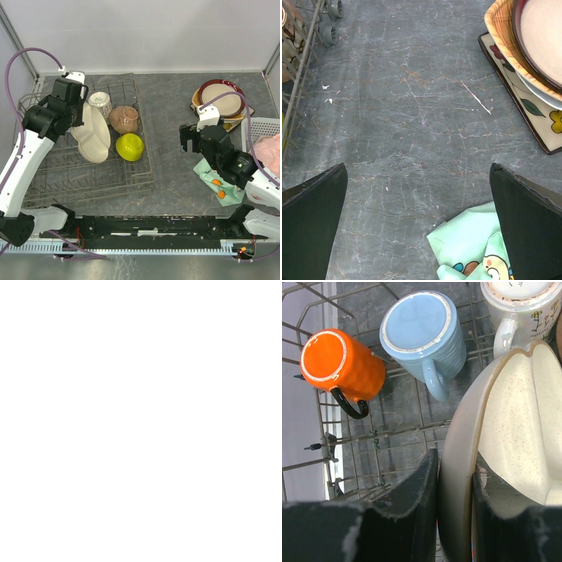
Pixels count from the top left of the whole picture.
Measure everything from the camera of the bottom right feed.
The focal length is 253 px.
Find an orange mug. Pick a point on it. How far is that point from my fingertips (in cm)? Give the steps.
Where the fingertips would meet: at (454, 454), depth ≈ 14.9 cm
Orange mug: at (340, 363), depth ≈ 32.2 cm
Ahead = object depth - fingertip depth = 32.2 - 14.9 = 17.3 cm
Right of the fingertips ≈ -15.0 cm
Down from the fingertips ≈ -9.5 cm
Distance = √(ahead² + right² + down²) = √(17.3² + (-15.0)² + (-9.5)²) = 24.8 cm
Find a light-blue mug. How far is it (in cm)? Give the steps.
Pixel: (423, 333)
Edges: (395, 303), (462, 367)
Apparent size = √((462 - 395)² + (367 - 303)²) = 93 px
Real size ≈ 11.9 cm
Depth = focal length · real size / apparent size = 253 · 11.9 / 93 = 32.4 cm
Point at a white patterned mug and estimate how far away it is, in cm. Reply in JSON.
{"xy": [521, 302], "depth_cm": 24.3}
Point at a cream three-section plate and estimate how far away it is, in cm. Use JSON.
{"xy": [524, 428], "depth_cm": 17.1}
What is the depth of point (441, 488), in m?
0.09
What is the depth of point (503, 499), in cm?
7.7
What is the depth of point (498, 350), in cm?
26.9
